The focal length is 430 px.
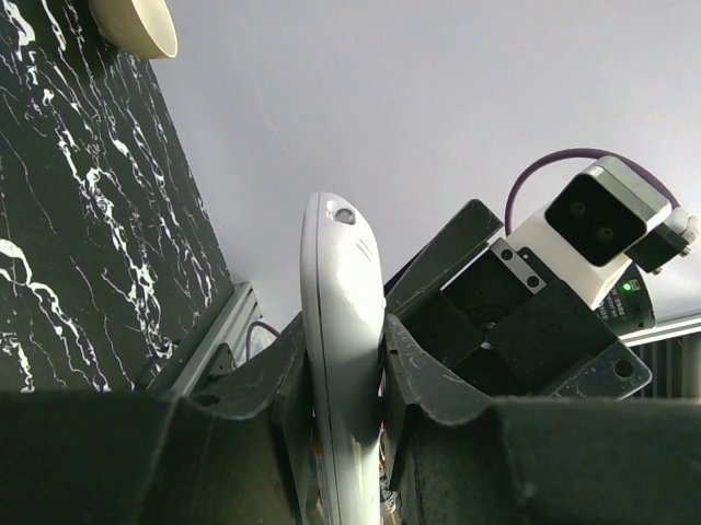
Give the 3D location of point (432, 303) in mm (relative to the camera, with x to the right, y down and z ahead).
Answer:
(45, 21, 238)

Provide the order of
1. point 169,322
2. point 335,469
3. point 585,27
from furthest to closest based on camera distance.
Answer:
point 585,27, point 169,322, point 335,469

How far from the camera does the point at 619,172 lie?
8.05 inches

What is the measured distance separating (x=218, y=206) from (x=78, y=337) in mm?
445

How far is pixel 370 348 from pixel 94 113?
0.481 m

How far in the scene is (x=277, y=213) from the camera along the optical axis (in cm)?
77.1

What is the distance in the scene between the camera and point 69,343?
0.339 m

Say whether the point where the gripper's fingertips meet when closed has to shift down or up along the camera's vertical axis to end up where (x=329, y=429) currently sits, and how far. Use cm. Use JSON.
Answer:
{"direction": "down", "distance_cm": 2.2}

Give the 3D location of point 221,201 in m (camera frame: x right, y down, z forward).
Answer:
(-0.232, -0.115, 0.759)

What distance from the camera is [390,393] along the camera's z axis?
0.080m

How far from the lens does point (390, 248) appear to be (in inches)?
31.40

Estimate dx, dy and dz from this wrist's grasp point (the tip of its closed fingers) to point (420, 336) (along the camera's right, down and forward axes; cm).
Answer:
(4.0, 2.0, 9.0)

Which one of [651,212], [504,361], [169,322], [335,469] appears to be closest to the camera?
[335,469]

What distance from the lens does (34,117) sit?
363 millimetres

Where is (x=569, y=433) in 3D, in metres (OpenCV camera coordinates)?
(0.016, 0.013, 0.032)

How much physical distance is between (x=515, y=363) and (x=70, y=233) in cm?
37.3

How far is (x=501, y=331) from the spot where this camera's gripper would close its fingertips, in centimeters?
11.2

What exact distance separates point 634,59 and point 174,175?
2.432ft

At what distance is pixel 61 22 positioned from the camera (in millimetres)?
435

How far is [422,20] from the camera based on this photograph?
2.192 feet

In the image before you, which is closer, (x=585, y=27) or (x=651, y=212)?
(x=651, y=212)

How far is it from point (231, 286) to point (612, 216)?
0.642 meters

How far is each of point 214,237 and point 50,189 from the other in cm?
34.4

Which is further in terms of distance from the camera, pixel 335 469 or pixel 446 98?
pixel 446 98

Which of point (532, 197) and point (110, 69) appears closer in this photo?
point (110, 69)

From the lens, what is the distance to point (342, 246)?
0.324 ft

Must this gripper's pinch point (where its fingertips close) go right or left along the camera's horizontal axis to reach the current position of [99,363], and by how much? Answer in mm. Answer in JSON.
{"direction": "left", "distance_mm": 217}
